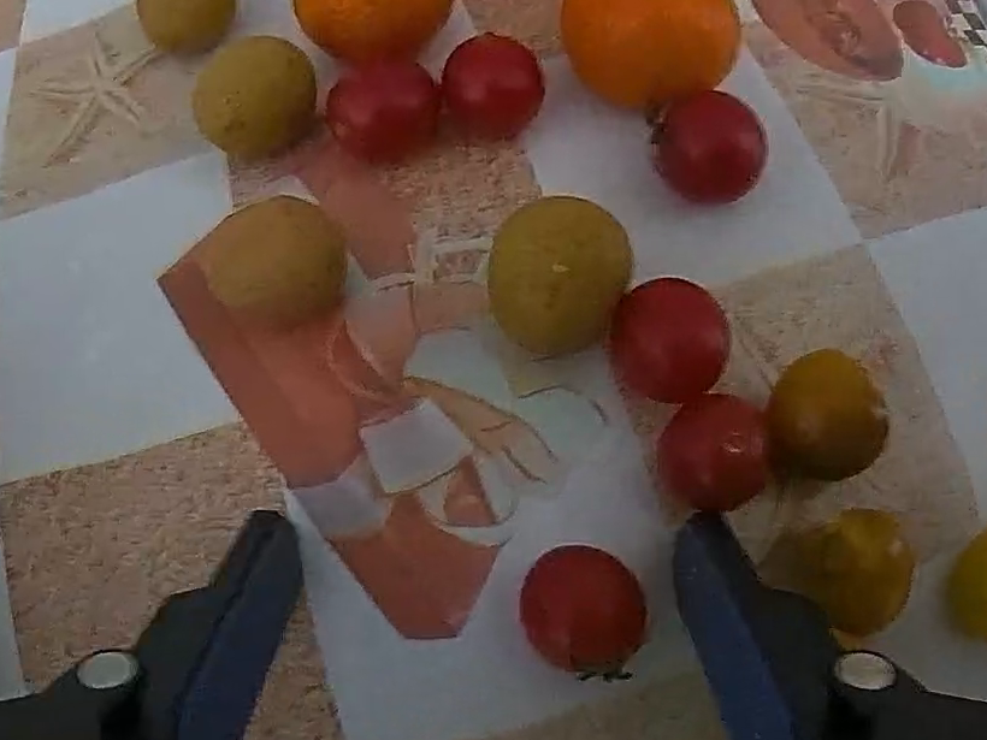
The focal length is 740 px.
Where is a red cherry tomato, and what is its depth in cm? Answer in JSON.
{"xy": [668, 342], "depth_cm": 12.1}
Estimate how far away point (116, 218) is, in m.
0.15
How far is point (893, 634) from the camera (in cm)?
11.5
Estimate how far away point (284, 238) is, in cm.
12.8
